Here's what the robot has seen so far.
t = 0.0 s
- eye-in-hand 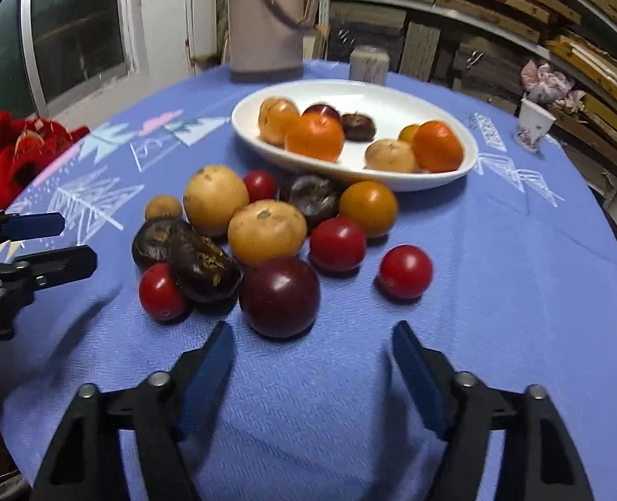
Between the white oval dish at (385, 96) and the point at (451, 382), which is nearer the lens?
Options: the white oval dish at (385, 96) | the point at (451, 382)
the point at (451, 382)

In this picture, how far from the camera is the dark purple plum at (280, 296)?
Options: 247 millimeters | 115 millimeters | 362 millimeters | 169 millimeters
115 millimeters

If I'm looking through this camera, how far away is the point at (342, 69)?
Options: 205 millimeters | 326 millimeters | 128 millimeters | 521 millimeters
521 millimeters

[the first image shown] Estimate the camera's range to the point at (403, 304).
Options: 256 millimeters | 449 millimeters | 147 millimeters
147 millimeters

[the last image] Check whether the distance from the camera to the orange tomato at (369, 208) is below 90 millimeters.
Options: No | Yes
No

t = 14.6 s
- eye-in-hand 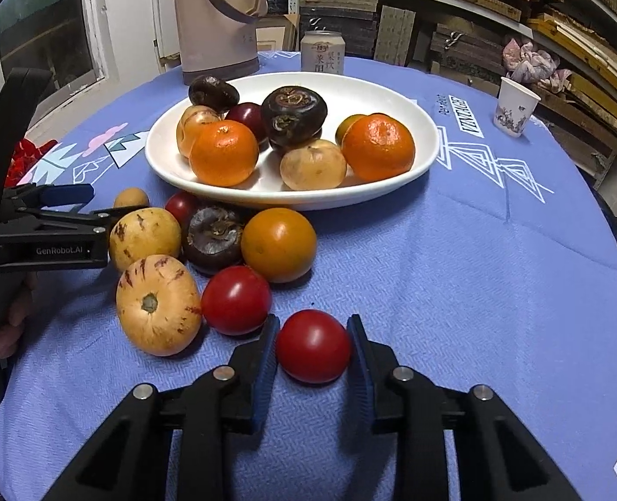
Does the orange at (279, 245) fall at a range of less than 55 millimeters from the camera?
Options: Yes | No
No

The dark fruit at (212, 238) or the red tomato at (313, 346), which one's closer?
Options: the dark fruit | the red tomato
the red tomato

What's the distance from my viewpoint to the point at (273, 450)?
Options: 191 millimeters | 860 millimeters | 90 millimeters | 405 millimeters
90 millimeters

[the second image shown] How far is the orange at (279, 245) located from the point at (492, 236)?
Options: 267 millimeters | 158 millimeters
158 millimeters

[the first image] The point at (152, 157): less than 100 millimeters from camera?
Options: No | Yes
No

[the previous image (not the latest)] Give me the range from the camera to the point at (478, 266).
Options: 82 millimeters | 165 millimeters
165 millimeters

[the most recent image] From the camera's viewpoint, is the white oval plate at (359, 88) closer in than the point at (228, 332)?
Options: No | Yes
No

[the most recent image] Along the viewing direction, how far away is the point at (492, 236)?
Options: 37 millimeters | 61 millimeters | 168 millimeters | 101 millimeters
168 millimeters

